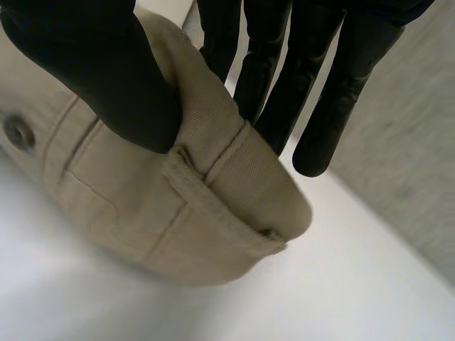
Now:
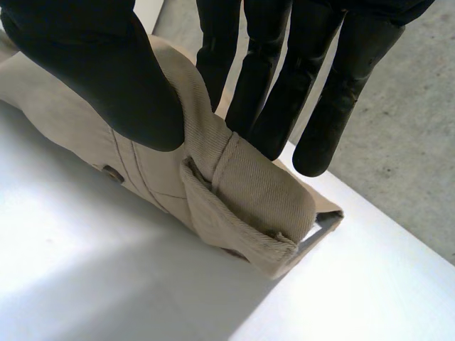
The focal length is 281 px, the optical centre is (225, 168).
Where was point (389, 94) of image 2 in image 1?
[416, 110]
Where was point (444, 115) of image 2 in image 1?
out of view
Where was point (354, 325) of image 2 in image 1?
out of view
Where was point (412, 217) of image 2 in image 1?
[428, 243]
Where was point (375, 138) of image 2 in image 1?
[396, 156]
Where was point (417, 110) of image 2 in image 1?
[446, 130]
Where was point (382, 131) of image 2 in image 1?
[405, 148]
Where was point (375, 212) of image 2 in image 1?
[387, 233]
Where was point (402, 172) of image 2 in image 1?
[422, 194]
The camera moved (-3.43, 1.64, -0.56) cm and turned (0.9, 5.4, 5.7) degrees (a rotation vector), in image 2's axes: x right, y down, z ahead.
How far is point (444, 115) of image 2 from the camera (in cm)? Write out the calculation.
In image 1: out of view, so can't triangulate
Depth by eye ~ 52.0 cm
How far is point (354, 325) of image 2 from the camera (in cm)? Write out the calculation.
In image 1: out of view, so can't triangulate
Depth by eye ~ 25.1 cm
